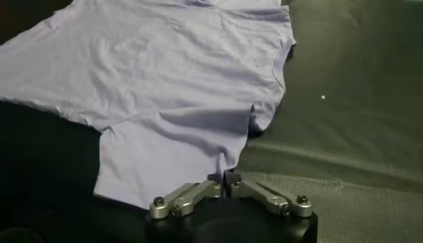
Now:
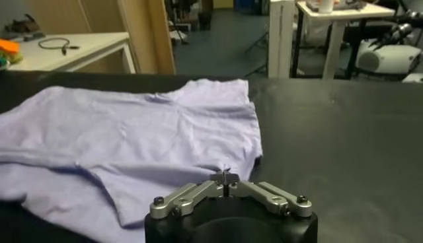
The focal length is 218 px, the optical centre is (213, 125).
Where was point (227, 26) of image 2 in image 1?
out of view
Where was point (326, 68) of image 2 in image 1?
out of view
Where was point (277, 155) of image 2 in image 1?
[307, 48]
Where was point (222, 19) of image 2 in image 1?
out of view
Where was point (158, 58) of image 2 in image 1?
out of view
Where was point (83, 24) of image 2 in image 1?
out of view
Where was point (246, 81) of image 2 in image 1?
out of view
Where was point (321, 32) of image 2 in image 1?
out of view
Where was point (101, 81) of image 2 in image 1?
out of view
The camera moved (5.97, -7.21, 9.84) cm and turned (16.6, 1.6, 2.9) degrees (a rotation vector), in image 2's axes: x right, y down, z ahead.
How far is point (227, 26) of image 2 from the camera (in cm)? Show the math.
Same point in image 1: out of view, so can't triangulate
Depth ≈ 491.0 cm
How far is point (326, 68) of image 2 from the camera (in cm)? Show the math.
Same point in image 1: out of view, so can't triangulate
Depth ≈ 130.8 cm
